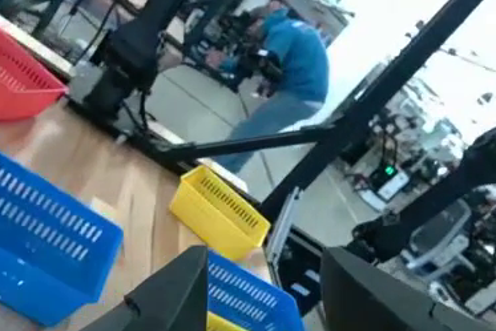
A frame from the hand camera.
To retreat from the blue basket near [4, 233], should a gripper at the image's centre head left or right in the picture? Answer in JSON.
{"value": "right"}
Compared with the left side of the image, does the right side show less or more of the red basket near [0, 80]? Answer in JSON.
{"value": "less"}
